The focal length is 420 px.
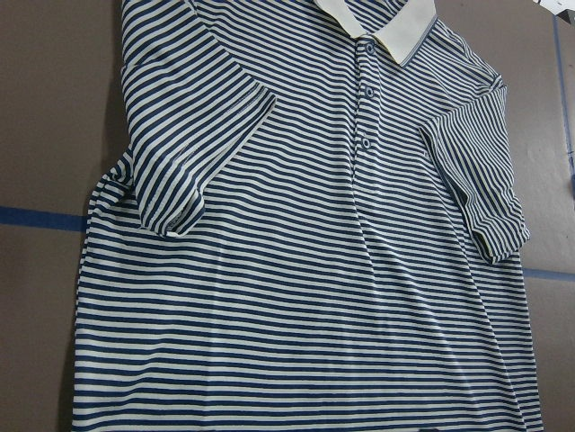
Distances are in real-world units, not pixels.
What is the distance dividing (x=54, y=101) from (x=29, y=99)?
0.01 meters

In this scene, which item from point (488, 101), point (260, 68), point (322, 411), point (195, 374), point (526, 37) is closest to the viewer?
point (195, 374)

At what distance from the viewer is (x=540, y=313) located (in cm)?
48.1

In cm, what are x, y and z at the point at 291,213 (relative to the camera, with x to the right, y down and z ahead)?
(0.3, -0.4, 33.4)

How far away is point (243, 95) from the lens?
12.92 inches

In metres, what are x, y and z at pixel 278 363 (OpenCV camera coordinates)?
(-0.007, 0.106, 0.306)

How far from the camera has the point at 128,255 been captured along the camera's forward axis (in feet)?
0.88

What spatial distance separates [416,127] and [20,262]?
0.36 metres

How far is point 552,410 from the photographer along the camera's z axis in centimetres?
46.1

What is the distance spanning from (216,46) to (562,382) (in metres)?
0.52

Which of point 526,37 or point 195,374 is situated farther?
point 526,37

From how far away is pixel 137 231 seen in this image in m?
0.28

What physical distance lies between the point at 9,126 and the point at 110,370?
158mm

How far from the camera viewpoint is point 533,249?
49.8 cm

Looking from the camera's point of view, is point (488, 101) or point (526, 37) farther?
point (526, 37)

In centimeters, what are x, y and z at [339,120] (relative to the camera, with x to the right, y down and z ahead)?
(4.6, -8.8, 37.6)

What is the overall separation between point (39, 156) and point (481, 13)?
0.54 m

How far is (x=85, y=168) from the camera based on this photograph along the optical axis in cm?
26.8

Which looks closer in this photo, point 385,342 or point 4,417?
point 4,417

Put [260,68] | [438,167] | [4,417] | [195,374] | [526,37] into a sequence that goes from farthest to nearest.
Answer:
[526,37]
[438,167]
[260,68]
[195,374]
[4,417]

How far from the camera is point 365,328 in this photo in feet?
1.15

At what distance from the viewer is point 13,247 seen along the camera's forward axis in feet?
0.79

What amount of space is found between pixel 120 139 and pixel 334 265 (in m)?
0.19
